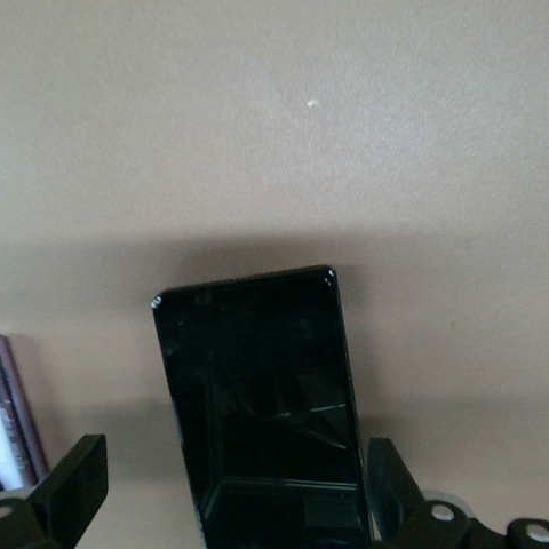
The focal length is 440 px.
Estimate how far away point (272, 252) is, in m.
0.171
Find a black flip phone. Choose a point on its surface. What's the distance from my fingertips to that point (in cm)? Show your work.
Where the fingertips would meet: at (238, 447), depth ~ 16.4 cm
Black flip phone: at (254, 348), depth ~ 16.4 cm
Ahead = object depth - fingertip depth = 16.4 - 16.4 = 0.0 cm
Right of the fingertips ~ 0.6 cm
Down from the fingertips ~ -3.7 cm
Distance = sqrt(ahead**2 + right**2 + down**2) = sqrt(0.0**2 + 0.6**2 + (-3.7)**2) = 3.7 cm
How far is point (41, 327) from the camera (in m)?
0.186
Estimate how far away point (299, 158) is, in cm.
16.4
